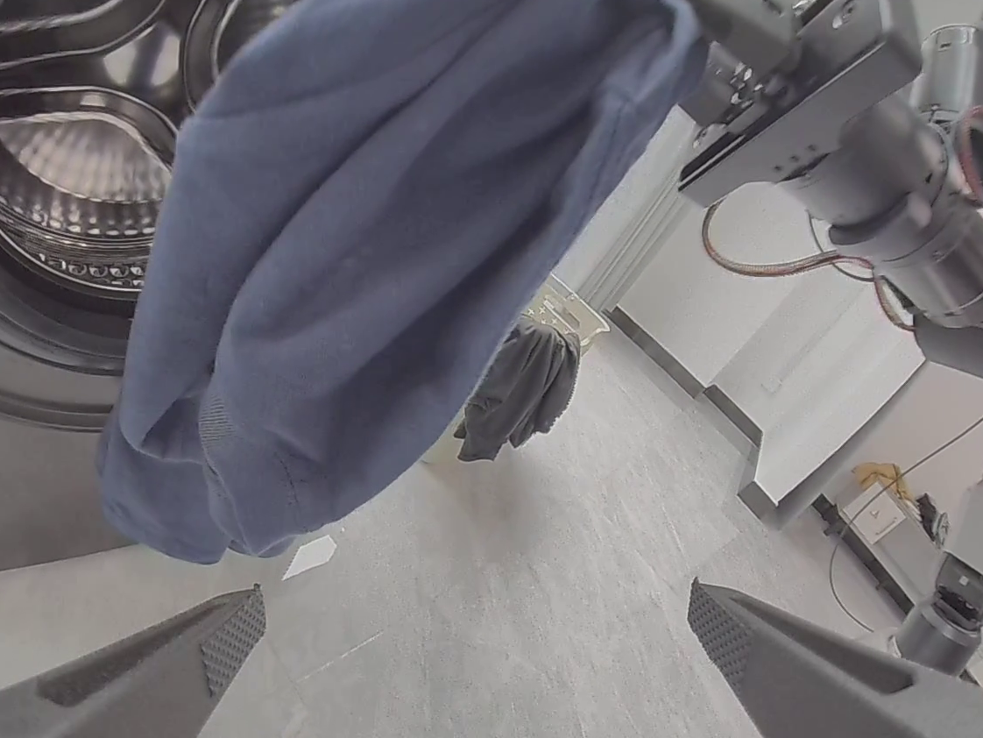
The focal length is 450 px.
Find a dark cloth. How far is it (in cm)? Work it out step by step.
Pixel: (523, 392)
Opposite edges: (484, 458), (560, 332)
Size in the image = sqrt((560 - 484)**2 + (458 - 332)**2) = 147 px
Actual size ~ 24.9 cm
Distance = focal length * actual size / size in the image = 450 * 24.9 / 147 = 76.2 cm
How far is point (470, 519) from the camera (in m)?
0.806
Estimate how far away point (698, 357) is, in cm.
224.0
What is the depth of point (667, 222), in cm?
204.6
